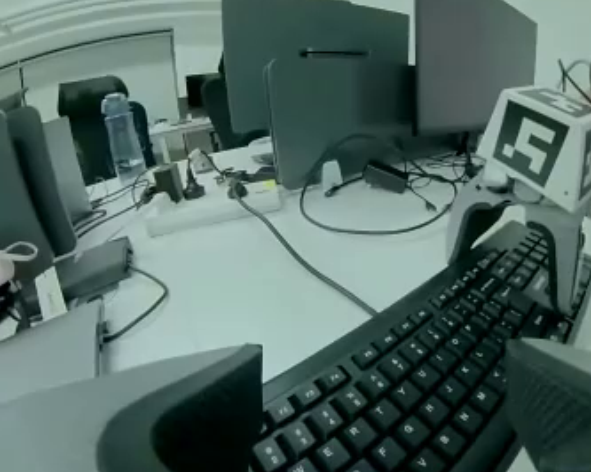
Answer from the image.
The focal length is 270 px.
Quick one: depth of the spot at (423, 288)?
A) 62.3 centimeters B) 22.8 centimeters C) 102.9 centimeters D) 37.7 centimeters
B
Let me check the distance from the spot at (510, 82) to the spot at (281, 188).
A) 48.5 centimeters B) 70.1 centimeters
B
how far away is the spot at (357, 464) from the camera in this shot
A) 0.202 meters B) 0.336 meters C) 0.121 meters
C
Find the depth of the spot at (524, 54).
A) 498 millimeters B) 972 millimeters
A
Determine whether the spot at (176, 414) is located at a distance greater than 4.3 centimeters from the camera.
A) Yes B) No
A
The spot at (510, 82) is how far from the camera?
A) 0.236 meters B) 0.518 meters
B
